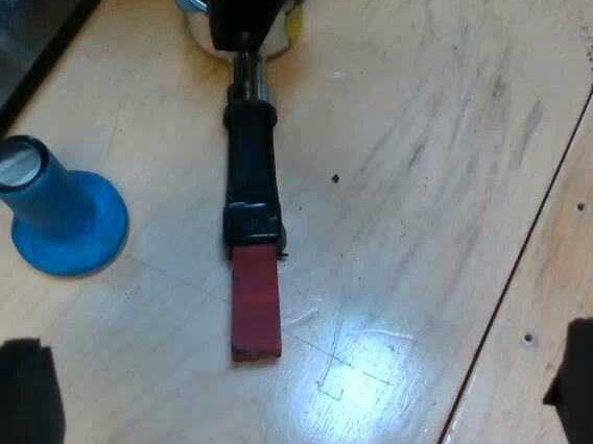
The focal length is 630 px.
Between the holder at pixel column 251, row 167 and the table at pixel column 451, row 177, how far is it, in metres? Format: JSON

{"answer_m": 0.099}

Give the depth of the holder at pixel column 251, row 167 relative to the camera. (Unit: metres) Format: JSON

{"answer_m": 0.284}

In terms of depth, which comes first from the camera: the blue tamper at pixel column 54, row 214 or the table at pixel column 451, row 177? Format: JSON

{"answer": "blue tamper"}

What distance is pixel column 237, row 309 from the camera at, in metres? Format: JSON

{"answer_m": 0.269}

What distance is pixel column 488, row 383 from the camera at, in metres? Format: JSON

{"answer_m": 0.277}

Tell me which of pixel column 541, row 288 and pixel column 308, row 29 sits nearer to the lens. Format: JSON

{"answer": "pixel column 541, row 288"}

